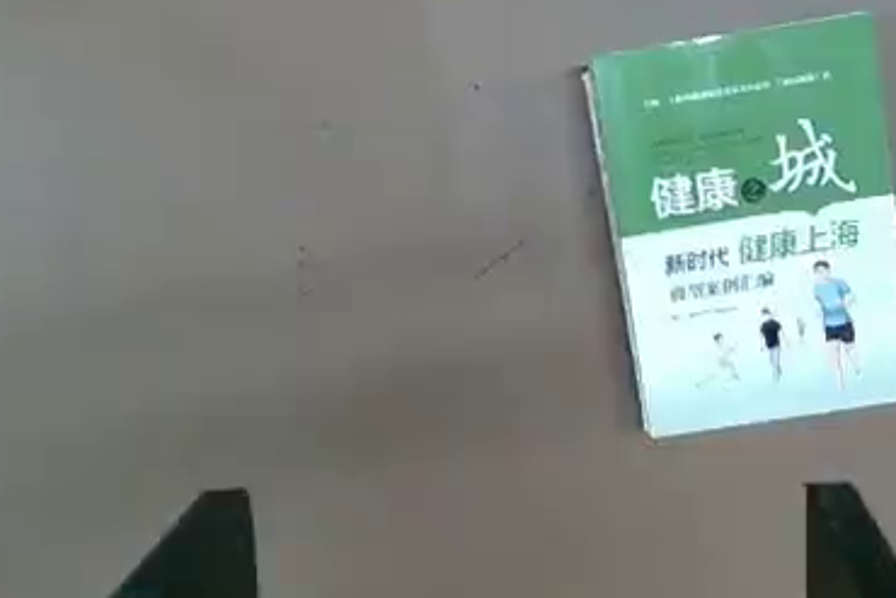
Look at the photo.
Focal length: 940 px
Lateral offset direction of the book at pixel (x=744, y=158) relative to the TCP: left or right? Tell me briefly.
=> The book at pixel (x=744, y=158) lies to the gripper's right.
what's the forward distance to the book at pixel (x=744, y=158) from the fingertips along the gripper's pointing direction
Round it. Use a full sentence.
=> Counting only the direction the gripper points, the book at pixel (x=744, y=158) is ahead of the jaw tips by 42 cm.
